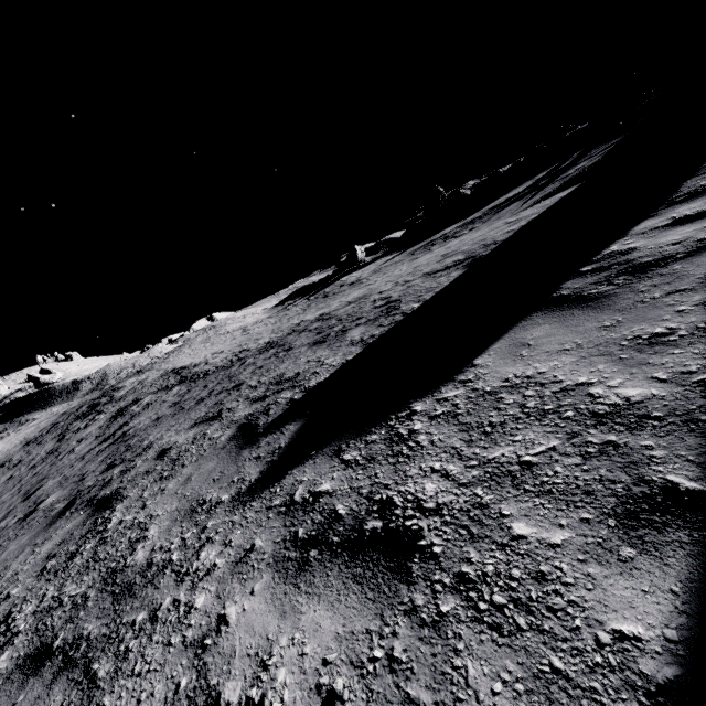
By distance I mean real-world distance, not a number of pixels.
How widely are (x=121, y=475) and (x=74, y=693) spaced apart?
16.2 feet

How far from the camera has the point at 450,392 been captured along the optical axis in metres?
3.09

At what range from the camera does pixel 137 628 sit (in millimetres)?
2342

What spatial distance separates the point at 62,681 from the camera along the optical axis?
2238 millimetres

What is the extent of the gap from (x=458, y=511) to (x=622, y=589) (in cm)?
76

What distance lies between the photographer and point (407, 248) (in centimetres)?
3628

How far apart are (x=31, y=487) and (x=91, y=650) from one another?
1287 centimetres

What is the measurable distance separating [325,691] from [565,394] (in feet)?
6.72

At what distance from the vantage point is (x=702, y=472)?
4.74 ft

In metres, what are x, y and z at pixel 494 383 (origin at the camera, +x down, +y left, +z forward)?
(0.25, -1.15, 2.86)

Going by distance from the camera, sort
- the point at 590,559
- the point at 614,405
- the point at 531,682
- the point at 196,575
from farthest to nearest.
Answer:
1. the point at 196,575
2. the point at 614,405
3. the point at 590,559
4. the point at 531,682

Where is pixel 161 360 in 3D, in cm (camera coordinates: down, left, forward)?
(72, 1915, 3531)

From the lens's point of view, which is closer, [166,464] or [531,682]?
[531,682]

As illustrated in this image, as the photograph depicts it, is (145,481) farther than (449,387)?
Yes

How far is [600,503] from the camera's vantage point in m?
1.54

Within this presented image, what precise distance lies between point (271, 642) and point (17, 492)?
15.8 meters

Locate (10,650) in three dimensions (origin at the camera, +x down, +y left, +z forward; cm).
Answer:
(242, 279, 288)

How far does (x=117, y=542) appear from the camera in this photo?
3.78m

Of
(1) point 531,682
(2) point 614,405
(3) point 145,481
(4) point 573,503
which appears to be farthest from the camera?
(3) point 145,481

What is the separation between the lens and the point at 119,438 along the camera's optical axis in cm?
1170

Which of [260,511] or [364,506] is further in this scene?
[260,511]

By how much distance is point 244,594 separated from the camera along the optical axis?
7.00 ft

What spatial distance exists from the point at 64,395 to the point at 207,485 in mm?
58655
